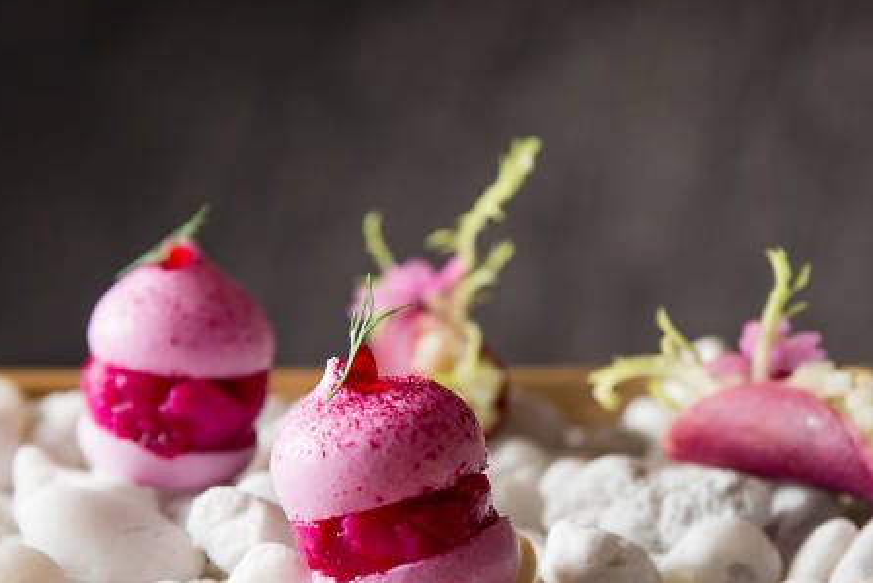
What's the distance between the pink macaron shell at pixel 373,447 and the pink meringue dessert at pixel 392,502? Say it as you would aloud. Ten millimetres.
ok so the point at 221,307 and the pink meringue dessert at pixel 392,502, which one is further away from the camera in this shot The point at 221,307.
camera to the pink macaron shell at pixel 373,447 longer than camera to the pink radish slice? No.
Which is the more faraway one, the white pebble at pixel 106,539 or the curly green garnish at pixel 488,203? The curly green garnish.
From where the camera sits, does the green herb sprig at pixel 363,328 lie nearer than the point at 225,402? Yes.
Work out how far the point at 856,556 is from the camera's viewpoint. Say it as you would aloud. Four hundred twenty-four millimetres.
